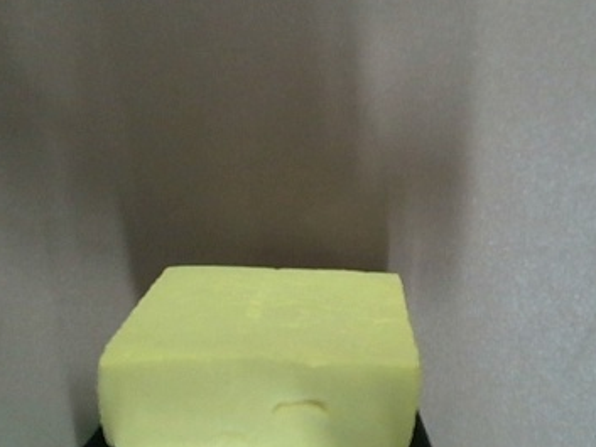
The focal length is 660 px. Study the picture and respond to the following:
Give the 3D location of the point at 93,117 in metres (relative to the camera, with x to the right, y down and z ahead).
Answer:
(-0.058, -0.030, 0.185)

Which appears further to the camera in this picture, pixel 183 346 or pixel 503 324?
pixel 503 324

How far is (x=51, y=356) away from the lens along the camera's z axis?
210 mm

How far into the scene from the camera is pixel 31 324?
0.208m

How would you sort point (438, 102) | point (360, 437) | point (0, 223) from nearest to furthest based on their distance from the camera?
1. point (360, 437)
2. point (438, 102)
3. point (0, 223)

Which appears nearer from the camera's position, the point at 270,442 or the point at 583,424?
the point at 270,442

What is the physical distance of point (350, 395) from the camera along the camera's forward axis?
0.404 ft

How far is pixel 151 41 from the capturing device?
176 millimetres

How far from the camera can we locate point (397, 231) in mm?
181

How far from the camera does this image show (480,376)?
0.619ft

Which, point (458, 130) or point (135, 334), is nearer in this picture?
point (135, 334)

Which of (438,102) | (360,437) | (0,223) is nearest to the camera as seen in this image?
(360,437)

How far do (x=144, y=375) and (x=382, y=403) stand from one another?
4.5 centimetres

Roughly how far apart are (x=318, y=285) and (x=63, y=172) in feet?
0.277

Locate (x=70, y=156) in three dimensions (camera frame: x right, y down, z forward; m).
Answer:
(-0.066, -0.020, 0.189)

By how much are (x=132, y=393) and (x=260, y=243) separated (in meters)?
0.072

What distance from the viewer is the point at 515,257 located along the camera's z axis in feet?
0.582

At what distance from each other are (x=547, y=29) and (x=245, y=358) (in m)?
0.109

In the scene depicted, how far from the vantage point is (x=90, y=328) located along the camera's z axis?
0.205 metres

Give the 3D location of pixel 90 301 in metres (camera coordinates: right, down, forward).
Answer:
(-0.064, 0.024, 0.202)

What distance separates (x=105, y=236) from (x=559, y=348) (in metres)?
0.134

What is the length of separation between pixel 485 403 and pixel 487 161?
0.072 metres

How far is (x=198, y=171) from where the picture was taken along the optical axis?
0.185 m
